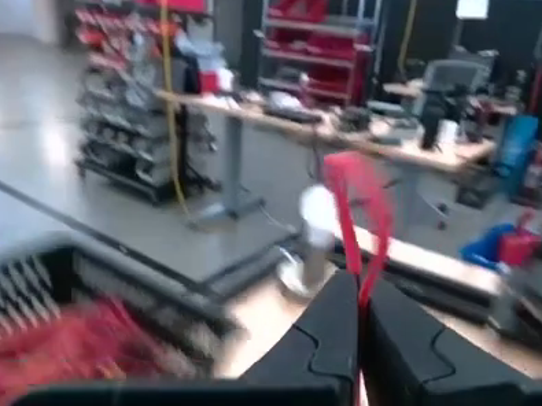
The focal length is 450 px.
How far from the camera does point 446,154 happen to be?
5.910 ft

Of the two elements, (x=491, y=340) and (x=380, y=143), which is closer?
(x=491, y=340)

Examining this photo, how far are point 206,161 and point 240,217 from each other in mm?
835

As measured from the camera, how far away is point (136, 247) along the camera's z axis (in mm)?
2513

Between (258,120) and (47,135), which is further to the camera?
(47,135)

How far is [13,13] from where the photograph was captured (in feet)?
18.784

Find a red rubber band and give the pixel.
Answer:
(357, 228)

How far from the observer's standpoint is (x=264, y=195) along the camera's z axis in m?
3.390

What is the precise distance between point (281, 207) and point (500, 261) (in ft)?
5.248

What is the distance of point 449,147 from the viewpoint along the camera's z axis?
1902mm

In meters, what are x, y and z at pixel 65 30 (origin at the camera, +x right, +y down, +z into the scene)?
(-2.560, -2.155, 5.897)

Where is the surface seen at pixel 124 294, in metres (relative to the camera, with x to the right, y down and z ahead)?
(-0.085, 0.053, 0.267)

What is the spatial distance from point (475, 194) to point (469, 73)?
1.001 m

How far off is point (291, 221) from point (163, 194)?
88.2 cm

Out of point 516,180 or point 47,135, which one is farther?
point 47,135

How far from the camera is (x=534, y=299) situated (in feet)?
1.675

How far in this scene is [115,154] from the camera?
320.7cm

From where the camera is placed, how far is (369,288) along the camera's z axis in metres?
0.092
